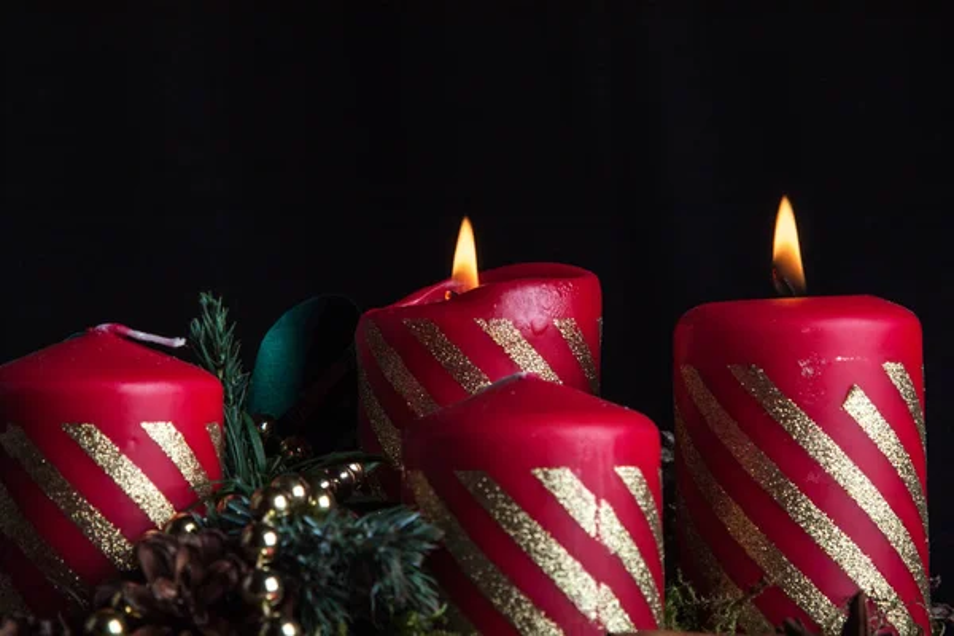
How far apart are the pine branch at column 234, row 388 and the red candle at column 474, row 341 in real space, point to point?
88 mm
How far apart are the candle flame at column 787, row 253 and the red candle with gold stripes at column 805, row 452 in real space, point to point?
62 mm
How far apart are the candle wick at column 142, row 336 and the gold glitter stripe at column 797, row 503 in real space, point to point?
160 mm
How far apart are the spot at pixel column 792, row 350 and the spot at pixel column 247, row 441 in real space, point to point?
145 mm
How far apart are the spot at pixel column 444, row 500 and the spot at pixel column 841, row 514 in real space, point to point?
98 mm
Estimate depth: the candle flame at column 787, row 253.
569 mm
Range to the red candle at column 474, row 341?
556 mm
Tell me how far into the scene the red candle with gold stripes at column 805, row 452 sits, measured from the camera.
529 mm
